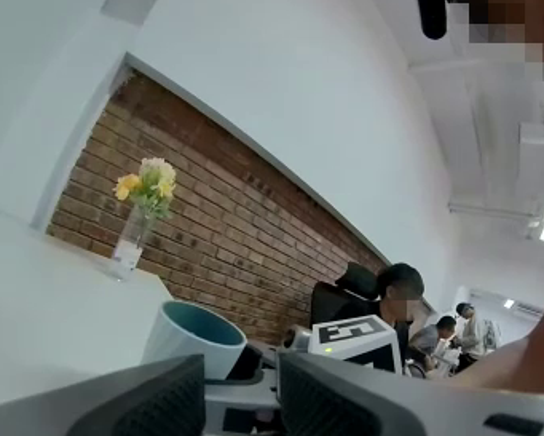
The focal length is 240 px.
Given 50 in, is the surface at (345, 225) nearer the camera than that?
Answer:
Nope
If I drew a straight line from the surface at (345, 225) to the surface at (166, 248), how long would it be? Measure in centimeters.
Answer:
Roughly 126.5 cm in a straight line.
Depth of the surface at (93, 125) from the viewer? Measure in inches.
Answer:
Somewhere near 28.7 in.
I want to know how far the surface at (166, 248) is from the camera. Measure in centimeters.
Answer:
Looks like 96.4 cm.
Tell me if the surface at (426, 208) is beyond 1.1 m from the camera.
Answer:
Yep
